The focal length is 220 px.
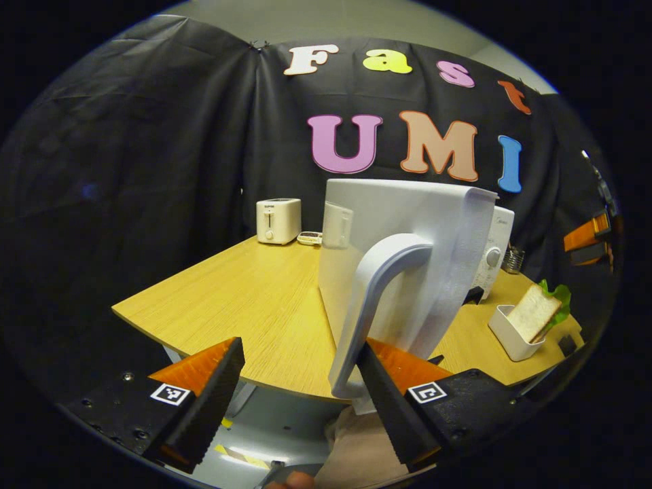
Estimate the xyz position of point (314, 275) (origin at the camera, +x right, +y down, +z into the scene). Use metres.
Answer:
(-0.028, 0.084, 0.514)

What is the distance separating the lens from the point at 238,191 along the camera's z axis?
88.7 centimetres

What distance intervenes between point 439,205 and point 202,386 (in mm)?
157

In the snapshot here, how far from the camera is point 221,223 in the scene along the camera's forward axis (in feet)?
2.635

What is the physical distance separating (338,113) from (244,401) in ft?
5.356

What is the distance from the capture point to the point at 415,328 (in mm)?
113

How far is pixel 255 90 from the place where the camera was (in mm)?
767

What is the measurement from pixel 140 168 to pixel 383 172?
823 mm

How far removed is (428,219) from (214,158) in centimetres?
83.0

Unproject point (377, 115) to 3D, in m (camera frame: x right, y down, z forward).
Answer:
(0.227, -0.576, 0.705)

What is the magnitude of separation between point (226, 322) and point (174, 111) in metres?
0.730

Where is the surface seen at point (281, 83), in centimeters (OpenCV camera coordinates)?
(-17.3, -87.7, 75.0)

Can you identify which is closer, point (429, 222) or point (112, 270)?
point (429, 222)

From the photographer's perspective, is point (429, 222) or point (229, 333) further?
point (229, 333)

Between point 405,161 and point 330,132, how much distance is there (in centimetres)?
32.7

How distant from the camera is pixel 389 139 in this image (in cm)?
72.7

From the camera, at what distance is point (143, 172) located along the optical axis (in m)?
0.415

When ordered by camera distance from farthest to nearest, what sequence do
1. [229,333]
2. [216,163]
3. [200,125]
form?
[216,163], [200,125], [229,333]

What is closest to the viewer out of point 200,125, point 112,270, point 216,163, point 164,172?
point 112,270

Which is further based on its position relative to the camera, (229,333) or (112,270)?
(112,270)

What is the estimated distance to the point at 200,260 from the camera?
70.0cm

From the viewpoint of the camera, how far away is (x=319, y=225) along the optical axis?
92.6 centimetres

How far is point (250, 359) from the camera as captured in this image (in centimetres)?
22.4
